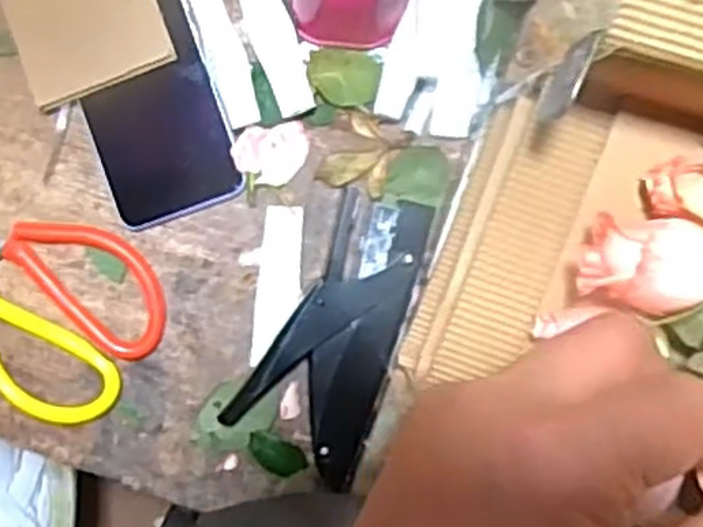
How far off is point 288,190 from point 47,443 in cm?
19.8

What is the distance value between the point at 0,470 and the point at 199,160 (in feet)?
1.97

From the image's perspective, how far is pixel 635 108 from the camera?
0.38 metres

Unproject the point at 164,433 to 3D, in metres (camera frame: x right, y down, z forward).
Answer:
(-0.106, 0.095, 0.501)

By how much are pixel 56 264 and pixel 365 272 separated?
171 mm

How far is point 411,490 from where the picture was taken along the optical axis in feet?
0.85

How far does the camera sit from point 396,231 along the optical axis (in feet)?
1.59

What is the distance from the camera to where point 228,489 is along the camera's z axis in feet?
1.66

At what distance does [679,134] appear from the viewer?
37.6cm

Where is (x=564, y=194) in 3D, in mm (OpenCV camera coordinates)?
(83, -28, 390)

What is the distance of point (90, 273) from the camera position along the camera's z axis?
0.49m

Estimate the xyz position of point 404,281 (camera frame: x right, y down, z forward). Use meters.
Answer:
(0.025, 0.009, 0.482)

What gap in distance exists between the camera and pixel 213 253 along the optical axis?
0.50 metres

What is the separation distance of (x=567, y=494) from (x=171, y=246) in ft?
1.02

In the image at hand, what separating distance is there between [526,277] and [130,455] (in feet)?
0.80

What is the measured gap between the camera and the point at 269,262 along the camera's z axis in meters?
0.50

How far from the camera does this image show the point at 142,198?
0.49m

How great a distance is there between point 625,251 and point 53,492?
2.450 feet
